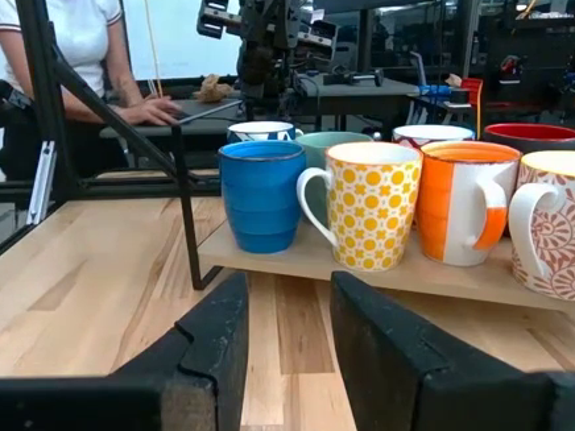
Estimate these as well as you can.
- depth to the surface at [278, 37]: 52.6 centimeters
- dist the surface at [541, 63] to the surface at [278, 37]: 222.8 centimeters
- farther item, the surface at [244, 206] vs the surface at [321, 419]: the surface at [244, 206]
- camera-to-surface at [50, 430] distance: 3.5 centimeters
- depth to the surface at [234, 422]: 7.5 centimeters
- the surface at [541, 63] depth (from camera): 225.8 centimeters
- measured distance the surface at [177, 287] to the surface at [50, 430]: 44.4 centimeters
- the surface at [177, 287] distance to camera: 46.3 centimeters
